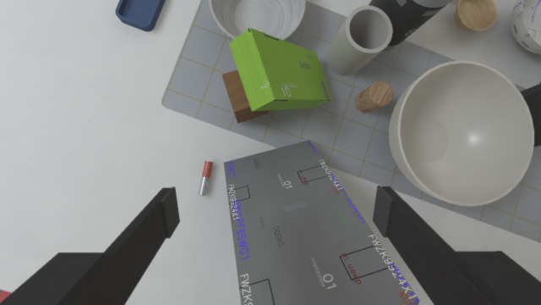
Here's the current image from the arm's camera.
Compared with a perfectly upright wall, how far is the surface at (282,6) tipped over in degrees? 48°
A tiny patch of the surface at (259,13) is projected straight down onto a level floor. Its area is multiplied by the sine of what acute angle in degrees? 90°
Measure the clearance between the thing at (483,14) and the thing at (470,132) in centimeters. 9.3 centimetres
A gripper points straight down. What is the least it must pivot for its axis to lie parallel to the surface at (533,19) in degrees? 90°
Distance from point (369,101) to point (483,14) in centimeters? 24.4 centimetres
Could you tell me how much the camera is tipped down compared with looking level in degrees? 84°
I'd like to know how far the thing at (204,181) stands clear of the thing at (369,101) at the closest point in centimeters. 21.0 centimetres
